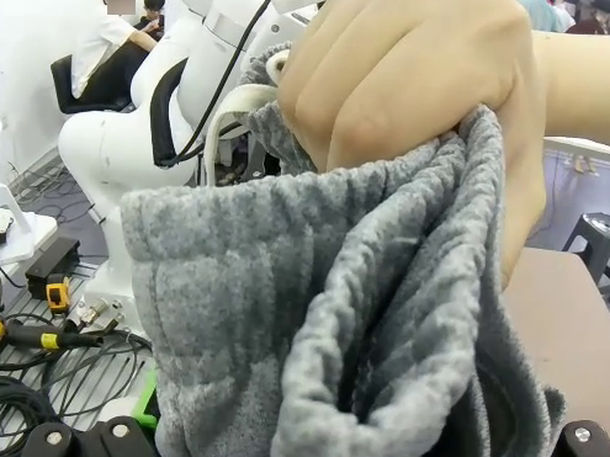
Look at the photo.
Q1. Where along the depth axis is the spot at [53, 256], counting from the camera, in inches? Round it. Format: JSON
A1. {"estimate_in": 33}

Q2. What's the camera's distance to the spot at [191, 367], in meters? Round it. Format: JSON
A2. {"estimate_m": 0.08}

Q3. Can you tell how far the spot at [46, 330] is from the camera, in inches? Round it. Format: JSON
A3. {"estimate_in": 27}

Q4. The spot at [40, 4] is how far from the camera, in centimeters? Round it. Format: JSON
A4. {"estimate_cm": 236}

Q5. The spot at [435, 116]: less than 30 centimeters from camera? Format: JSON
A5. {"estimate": true}

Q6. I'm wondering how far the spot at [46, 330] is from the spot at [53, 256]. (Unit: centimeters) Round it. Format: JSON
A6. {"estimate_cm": 23}

